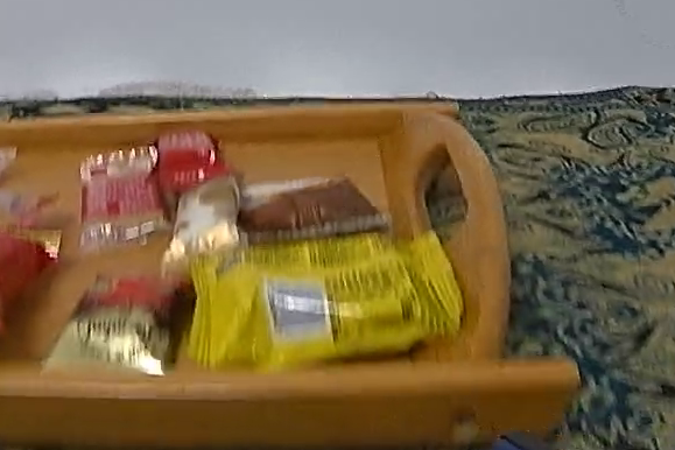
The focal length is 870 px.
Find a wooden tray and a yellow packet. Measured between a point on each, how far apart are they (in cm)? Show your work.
Wooden tray: pixel (370, 407), depth ≈ 22.6 cm
Yellow packet: pixel (344, 296), depth ≈ 26.7 cm
Difference across the image ≈ 2.6 cm
Depth difference = 26.7 - 22.6 = 4.1 cm
Total distance = √(difference across the image² + depth difference²) = √(2.6² + 4.1²) = 4.9 cm
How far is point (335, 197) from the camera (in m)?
0.348
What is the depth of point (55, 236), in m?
0.345
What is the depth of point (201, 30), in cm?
65.9
